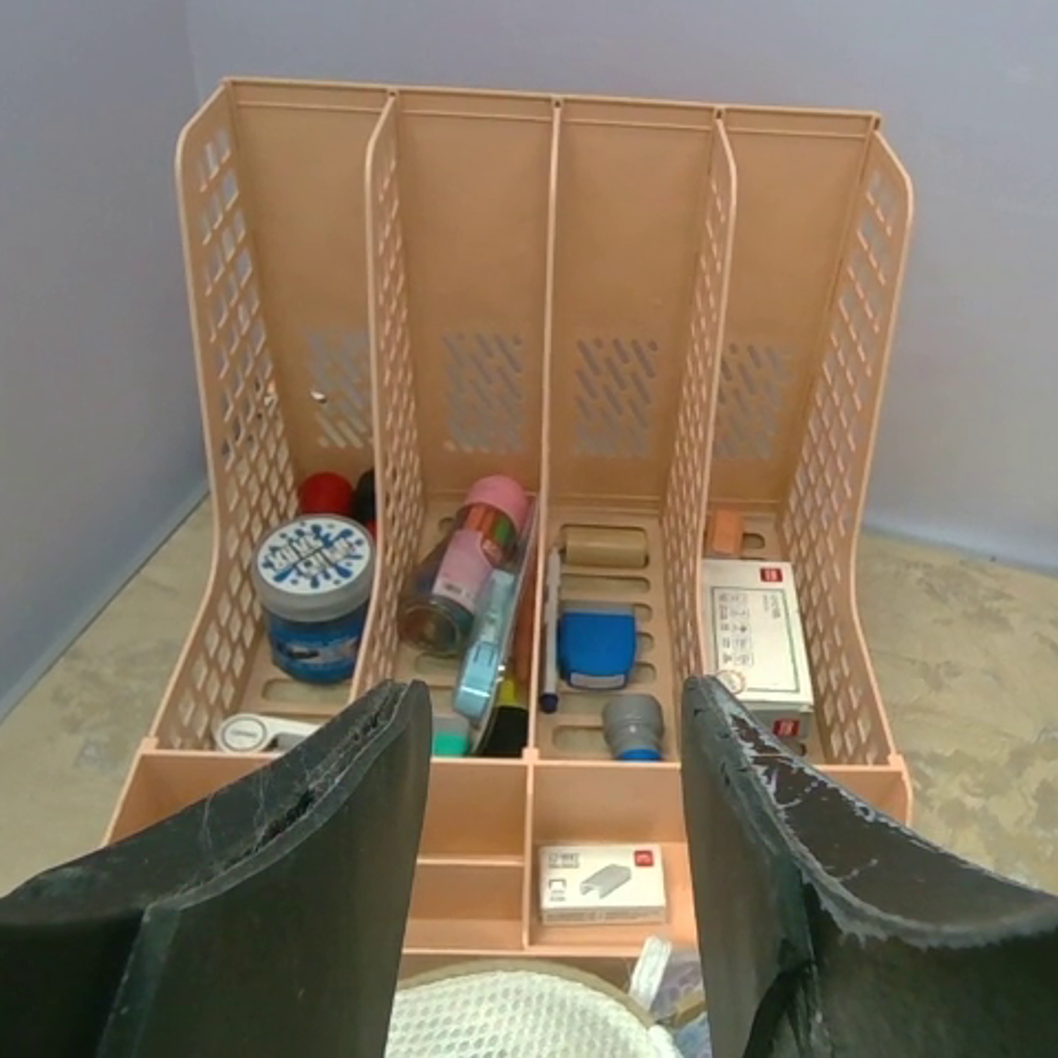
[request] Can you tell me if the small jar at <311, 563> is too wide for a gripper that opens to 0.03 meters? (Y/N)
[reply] Y
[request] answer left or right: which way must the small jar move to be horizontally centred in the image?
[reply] right
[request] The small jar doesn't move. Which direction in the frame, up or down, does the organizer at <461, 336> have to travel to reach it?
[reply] down
